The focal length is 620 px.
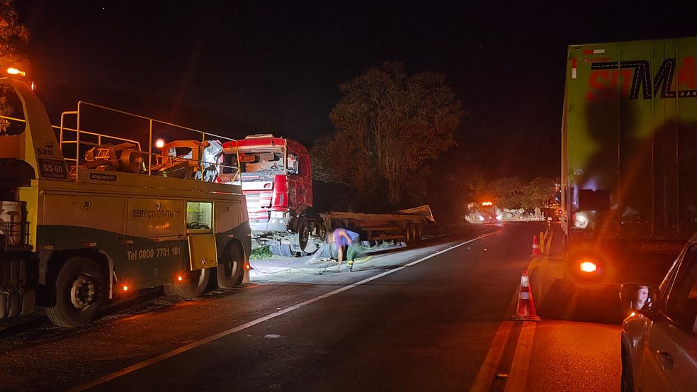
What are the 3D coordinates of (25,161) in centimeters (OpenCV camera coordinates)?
(-426, -46, 811)

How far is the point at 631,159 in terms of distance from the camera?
28.7 ft

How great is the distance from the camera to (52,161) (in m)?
8.39

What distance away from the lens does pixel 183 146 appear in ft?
50.0

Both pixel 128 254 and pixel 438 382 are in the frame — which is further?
pixel 128 254

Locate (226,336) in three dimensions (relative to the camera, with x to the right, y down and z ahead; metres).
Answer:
(-1.56, 1.79, 7.93)

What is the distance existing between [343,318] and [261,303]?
2.07 metres

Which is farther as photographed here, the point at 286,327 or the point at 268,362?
the point at 286,327

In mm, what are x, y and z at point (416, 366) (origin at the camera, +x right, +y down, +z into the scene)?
(703, 1771, 6554)

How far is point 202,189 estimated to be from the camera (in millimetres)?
11747

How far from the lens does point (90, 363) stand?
665 centimetres

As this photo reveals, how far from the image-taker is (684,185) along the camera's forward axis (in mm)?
8543

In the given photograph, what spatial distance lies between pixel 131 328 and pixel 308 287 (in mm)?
4796

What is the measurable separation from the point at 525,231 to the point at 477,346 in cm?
3388

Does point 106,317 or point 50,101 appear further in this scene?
point 50,101

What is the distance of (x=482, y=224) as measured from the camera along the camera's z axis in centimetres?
6111

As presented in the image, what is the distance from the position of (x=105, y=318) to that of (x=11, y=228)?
2.24 m

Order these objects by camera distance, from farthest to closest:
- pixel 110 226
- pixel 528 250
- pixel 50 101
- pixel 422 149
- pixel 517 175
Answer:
pixel 517 175
pixel 422 149
pixel 50 101
pixel 528 250
pixel 110 226

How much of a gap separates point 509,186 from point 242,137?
133 ft

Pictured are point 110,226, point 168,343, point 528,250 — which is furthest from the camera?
point 528,250

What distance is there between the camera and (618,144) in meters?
8.76

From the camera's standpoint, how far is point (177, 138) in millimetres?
38235

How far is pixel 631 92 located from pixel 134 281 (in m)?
7.88
